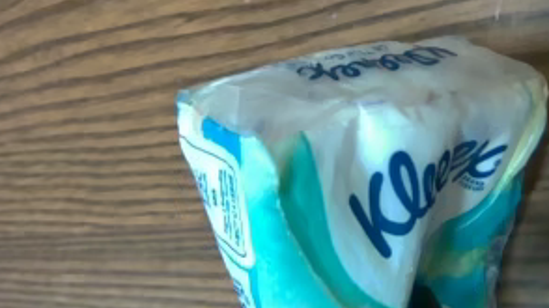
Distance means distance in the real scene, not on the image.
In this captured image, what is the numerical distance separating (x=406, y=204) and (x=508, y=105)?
0.03 metres

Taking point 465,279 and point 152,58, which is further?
point 152,58

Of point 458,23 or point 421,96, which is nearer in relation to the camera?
point 421,96

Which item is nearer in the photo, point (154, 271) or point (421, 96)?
point (421, 96)

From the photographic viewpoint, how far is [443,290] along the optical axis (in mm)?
92

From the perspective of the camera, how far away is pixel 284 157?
6.2 cm

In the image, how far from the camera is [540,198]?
10.9cm

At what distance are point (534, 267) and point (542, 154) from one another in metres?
0.02

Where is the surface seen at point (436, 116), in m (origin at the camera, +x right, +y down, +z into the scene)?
(0.019, -0.004, 0.070)

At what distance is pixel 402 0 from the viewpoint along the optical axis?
11.7 centimetres

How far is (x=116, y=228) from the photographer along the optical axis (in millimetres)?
183

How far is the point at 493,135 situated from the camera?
82mm

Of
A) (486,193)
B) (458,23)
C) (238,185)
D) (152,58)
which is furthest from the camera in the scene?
(152,58)

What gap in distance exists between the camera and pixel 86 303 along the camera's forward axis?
19.8cm

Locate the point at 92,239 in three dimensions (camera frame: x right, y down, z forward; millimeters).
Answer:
(-54, 25, 190)

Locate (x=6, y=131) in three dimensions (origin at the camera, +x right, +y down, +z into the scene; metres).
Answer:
(-0.088, -0.008, 0.207)

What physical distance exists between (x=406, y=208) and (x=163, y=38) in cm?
10.5

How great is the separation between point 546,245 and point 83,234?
13.7 cm

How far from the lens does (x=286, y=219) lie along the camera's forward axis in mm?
63

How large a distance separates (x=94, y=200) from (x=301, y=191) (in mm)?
135

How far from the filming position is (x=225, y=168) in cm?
6.7

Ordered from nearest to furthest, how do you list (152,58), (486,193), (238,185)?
(238,185) → (486,193) → (152,58)
